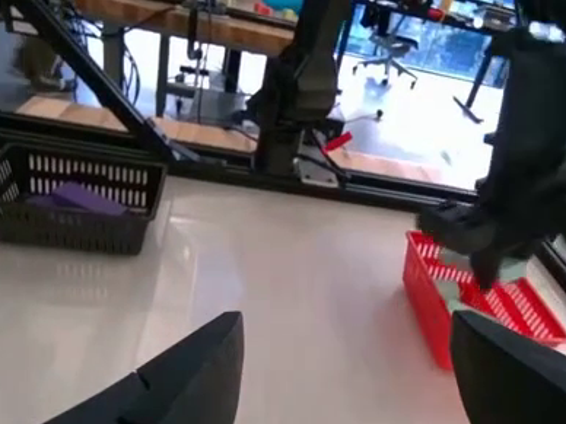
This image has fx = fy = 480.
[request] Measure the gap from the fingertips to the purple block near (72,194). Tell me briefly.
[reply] It measures 42.3 centimetres.
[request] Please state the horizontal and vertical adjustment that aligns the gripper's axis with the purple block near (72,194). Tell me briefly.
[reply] Go 24.0 centimetres to the left and 4.8 centimetres down.
